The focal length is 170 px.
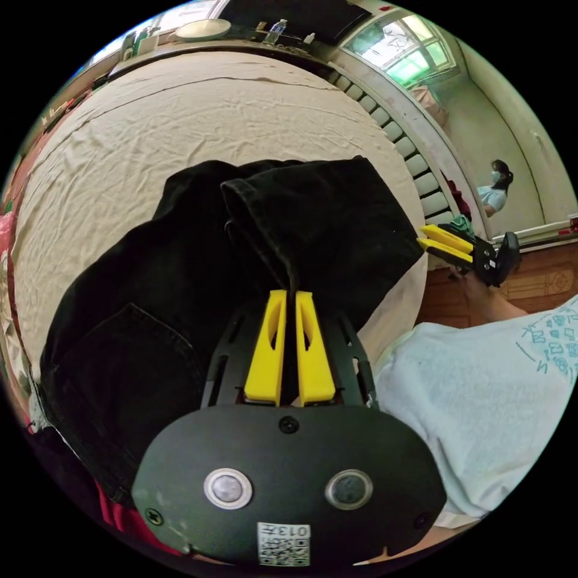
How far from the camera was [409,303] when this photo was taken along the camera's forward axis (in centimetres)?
41.3

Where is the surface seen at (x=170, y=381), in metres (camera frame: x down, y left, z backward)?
(0.099, 0.138, -0.148)

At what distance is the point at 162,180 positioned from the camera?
0.18m

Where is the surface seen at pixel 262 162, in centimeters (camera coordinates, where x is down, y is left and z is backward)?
(-19.2, 4.3, -20.2)

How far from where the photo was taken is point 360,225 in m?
0.29

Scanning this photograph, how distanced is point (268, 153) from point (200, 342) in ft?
1.13

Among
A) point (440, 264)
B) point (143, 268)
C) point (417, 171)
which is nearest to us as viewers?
point (143, 268)

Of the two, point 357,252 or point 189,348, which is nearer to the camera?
point 189,348

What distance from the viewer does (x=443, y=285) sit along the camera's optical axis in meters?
1.20

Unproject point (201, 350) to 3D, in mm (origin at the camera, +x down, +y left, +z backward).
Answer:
(63, 101, -168)

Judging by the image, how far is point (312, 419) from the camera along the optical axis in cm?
4.7

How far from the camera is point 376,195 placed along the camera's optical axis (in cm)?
30.8

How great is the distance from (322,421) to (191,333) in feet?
0.55

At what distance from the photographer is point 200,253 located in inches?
6.76

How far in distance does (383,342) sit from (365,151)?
1.974ft

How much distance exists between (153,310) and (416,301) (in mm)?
606

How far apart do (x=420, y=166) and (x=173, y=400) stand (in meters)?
1.60

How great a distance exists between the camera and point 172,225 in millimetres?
152

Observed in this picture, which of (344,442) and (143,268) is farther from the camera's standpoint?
(143,268)

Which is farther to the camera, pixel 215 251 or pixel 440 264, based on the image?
pixel 440 264

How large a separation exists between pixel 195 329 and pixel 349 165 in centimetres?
39.2

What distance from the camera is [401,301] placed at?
1.290 feet

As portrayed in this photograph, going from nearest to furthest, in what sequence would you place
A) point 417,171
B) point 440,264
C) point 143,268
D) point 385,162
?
1. point 143,268
2. point 385,162
3. point 417,171
4. point 440,264
